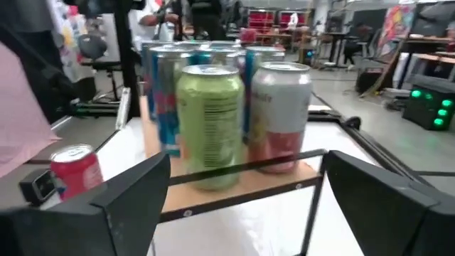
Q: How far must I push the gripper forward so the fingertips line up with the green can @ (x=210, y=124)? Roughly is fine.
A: 0.10 m
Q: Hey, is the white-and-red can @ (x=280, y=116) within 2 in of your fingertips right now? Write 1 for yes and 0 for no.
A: 0
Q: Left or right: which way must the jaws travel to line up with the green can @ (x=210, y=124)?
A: left
